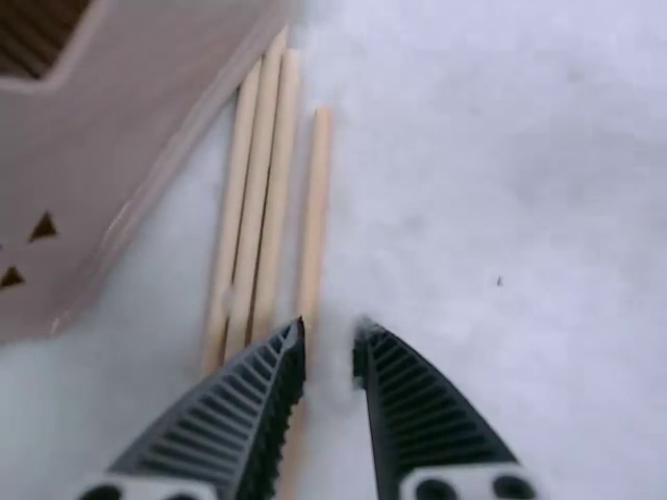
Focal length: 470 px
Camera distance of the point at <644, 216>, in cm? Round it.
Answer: about 13 cm
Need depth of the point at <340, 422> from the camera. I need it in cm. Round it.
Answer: about 15 cm
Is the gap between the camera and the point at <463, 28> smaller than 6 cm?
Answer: no
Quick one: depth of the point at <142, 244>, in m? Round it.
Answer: about 0.15 m
